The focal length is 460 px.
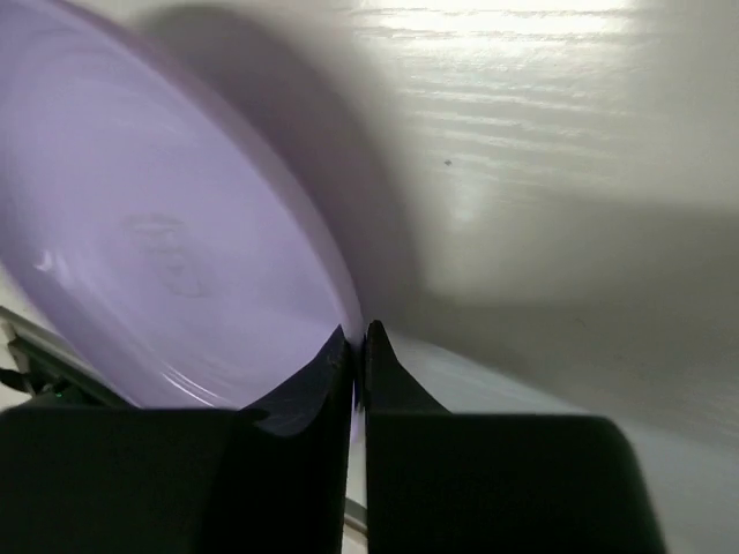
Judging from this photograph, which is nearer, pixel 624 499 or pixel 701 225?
pixel 624 499

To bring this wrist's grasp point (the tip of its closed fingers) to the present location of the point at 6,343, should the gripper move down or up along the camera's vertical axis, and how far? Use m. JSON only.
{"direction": "down", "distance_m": 0.038}

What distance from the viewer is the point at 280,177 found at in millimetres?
135

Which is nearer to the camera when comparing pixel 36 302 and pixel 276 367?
pixel 276 367

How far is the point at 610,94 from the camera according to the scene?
0.303ft

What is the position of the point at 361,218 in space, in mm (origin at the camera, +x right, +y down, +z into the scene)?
(-5, -16, 136)

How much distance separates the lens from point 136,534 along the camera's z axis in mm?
29

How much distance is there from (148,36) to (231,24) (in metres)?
0.041

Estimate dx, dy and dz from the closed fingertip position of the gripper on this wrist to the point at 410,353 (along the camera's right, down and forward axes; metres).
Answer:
(0.016, 0.007, 0.000)

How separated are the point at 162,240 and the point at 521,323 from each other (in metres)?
0.141

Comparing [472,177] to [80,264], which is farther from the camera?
[80,264]

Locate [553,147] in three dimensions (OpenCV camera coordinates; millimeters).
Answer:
(39, -29, 102)

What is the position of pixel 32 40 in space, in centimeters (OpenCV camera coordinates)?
(-11.2, -7.5, 14.5)

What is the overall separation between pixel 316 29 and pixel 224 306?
0.109m

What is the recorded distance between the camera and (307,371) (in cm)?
10.1

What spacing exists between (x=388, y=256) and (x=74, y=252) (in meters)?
0.162

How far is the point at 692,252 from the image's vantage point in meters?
0.096

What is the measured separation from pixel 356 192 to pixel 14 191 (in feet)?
0.535

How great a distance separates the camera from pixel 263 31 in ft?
0.423

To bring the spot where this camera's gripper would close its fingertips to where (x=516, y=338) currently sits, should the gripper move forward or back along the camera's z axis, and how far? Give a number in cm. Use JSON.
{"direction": "back", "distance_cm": 2.2}

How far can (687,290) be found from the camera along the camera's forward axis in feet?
0.326

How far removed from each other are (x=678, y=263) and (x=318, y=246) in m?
0.092

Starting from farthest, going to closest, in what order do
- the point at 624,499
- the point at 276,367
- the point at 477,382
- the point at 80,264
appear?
the point at 80,264
the point at 276,367
the point at 477,382
the point at 624,499

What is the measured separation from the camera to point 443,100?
0.111m

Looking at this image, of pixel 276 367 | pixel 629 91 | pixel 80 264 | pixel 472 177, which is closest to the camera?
pixel 629 91

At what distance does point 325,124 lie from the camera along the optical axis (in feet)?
0.426

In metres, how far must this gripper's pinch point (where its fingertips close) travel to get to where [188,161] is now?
0.081
